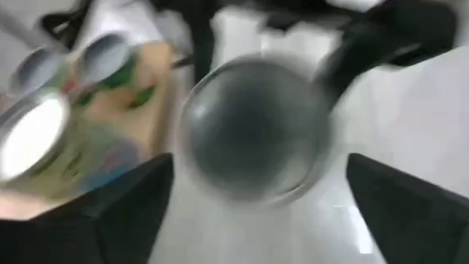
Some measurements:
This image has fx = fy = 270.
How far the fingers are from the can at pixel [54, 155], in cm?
I estimate 15 cm.

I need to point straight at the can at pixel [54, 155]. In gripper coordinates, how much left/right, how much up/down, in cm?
It's 13 cm to the left and 3 cm down.

